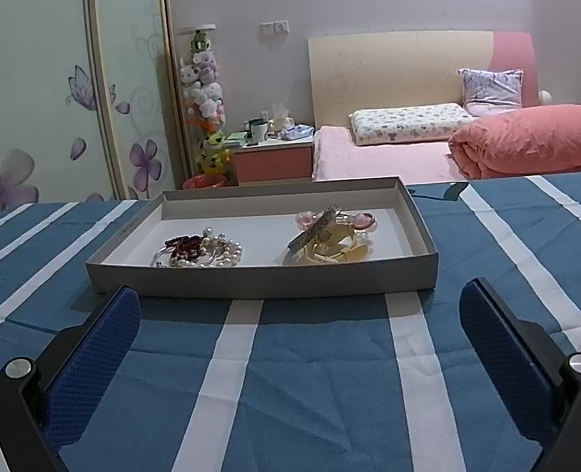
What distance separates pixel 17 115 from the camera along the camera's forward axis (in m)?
1.019

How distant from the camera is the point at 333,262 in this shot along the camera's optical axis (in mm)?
333

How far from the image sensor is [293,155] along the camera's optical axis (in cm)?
206.6

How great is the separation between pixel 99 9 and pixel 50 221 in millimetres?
1339

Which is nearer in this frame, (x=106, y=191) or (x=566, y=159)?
(x=566, y=159)

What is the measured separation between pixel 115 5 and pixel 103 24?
173 millimetres

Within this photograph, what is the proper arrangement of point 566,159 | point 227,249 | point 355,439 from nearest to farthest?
point 355,439
point 227,249
point 566,159

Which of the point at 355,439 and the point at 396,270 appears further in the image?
the point at 396,270

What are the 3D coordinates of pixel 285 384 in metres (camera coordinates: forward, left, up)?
(0.244, 0.004, -0.100)

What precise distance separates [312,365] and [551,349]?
0.206 meters

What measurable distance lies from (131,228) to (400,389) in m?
0.348

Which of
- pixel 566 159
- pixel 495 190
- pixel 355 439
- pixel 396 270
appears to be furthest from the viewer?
pixel 566 159

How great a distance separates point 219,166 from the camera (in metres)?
2.255

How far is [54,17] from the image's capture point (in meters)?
1.119

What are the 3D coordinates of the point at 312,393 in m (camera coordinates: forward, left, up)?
(0.234, -0.013, -0.102)

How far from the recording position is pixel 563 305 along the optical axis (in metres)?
0.256

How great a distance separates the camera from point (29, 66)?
104.0 cm

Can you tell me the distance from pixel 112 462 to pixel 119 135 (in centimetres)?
174.9

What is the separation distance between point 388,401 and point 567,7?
2.877 metres

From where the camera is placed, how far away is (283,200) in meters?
0.503

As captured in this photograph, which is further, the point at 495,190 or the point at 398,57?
the point at 398,57

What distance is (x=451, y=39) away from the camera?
6.404ft

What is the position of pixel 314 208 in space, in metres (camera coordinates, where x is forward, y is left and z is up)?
(0.494, -0.031, 0.036)
